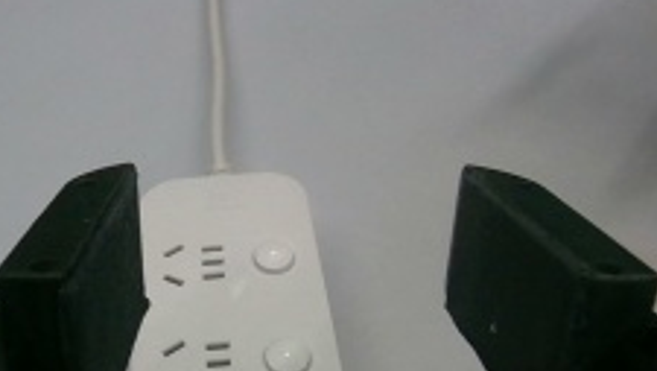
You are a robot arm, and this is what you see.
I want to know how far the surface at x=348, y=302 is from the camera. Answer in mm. 258 millimeters
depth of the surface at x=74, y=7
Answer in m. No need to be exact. 0.42 meters
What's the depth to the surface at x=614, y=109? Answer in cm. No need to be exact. 36 centimeters
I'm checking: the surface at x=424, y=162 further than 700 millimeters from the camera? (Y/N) N
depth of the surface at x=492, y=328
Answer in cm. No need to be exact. 10 centimeters
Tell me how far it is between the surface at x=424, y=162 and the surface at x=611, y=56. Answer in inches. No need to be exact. 6 inches
